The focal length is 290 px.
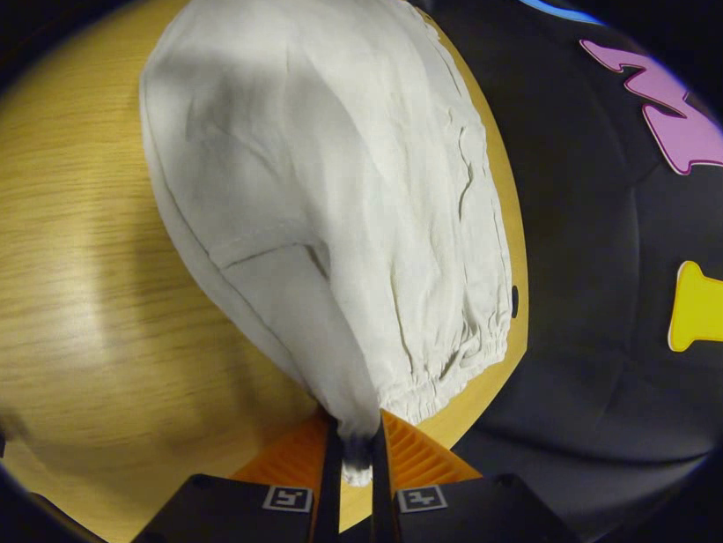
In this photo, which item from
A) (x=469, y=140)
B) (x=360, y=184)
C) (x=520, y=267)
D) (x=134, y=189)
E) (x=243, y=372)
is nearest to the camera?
(x=134, y=189)

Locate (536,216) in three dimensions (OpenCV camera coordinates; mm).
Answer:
(332, -123, 450)

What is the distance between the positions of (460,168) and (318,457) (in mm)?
280

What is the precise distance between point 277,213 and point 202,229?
0.029 metres

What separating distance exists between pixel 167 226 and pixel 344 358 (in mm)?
87

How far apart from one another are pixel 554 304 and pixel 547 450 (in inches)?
13.68

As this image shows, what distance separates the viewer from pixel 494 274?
11.09 inches

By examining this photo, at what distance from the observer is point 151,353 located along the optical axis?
7.2 centimetres

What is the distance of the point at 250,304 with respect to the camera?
9.4 centimetres

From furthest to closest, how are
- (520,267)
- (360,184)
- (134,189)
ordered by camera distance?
(520,267) > (360,184) > (134,189)

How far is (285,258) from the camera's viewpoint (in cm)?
10.0

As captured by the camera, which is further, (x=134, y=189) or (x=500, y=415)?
(x=500, y=415)

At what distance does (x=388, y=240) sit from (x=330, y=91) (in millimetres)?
105

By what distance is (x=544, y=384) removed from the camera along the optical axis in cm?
43.7

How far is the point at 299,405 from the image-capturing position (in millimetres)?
113

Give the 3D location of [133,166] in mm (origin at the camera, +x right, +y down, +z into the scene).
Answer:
(-79, -45, 69)

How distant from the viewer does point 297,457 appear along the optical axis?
0.248ft

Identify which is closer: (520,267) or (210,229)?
(210,229)

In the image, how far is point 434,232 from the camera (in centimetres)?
18.5

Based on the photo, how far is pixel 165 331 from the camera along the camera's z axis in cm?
7.7

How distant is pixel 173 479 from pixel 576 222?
22.98 inches

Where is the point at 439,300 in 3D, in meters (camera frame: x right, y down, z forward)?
(0.051, 0.020, 0.176)
